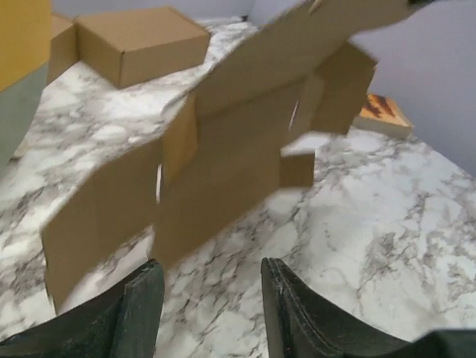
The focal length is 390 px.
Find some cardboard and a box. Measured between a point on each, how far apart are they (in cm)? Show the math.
Cardboard: at (63, 55), depth ~ 47.5 cm
Box: at (138, 45), depth ~ 49.2 cm
Gap across the image ~ 9.1 cm
Depth gap = 49.2 - 47.5 = 1.7 cm
Total distance = sqrt(gap across the image**2 + depth gap**2) = sqrt(9.1**2 + 1.7**2) = 9.3 cm
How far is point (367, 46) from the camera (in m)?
0.733
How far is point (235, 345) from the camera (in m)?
0.316
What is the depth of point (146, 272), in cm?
12.5
